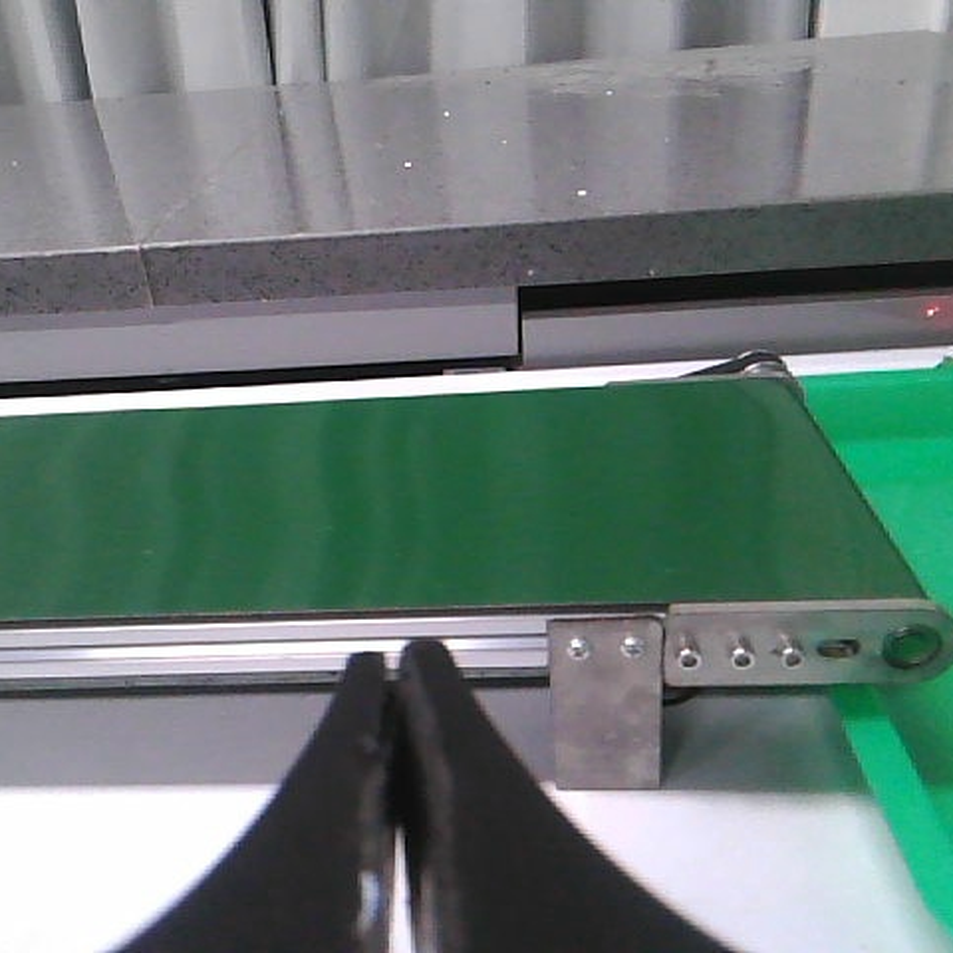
<question>How far must the end effector move forward until its tips are level with the green tray at [932, 441]? Tell me briefly.</question>
<answer>It's 33.7 cm.</answer>
<question>teleop check: sideways distance from claw to the green tray at [932, 441]? Tell me briefly.</question>
<answer>From here, 25.7 cm right.</answer>
